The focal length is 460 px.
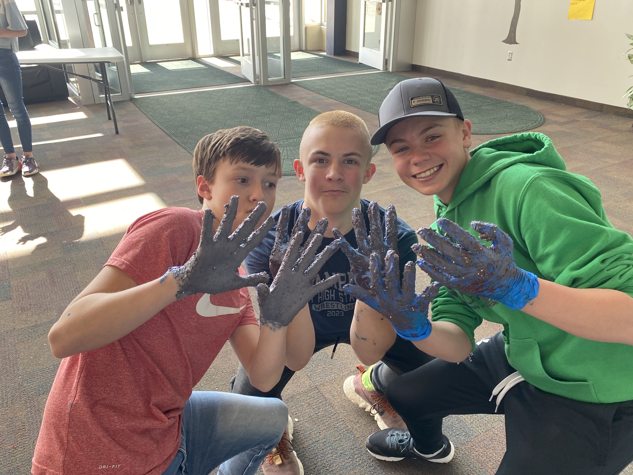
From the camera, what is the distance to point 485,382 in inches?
48.2

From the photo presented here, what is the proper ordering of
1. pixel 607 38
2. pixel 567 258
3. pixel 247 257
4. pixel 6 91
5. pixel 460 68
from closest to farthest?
pixel 567 258 < pixel 247 257 < pixel 6 91 < pixel 607 38 < pixel 460 68

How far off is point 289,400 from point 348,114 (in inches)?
40.4

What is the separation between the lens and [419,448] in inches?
54.0

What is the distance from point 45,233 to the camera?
2.78m

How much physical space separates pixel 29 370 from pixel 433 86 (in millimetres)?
1764

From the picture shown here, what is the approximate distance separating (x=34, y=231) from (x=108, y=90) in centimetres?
241

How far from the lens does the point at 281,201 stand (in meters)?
3.20

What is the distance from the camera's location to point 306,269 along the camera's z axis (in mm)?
945

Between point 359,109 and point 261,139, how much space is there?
4325 mm

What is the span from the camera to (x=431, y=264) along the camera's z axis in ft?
2.86

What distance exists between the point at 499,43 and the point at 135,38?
6077mm

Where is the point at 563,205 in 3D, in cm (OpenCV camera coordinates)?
(48, -6, 90)

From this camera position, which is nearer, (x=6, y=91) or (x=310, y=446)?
(x=310, y=446)

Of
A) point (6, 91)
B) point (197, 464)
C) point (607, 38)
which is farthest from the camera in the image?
point (607, 38)

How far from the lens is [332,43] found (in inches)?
347

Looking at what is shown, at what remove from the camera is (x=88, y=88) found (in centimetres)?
566

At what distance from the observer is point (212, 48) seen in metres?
8.80

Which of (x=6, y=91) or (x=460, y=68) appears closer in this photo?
(x=6, y=91)

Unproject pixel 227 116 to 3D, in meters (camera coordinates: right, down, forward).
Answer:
(-0.99, -1.36, 5.11)

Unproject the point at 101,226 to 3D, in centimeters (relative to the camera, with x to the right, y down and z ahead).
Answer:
(-135, -7, 286)

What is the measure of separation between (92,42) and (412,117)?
569 centimetres

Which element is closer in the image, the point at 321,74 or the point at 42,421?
the point at 42,421
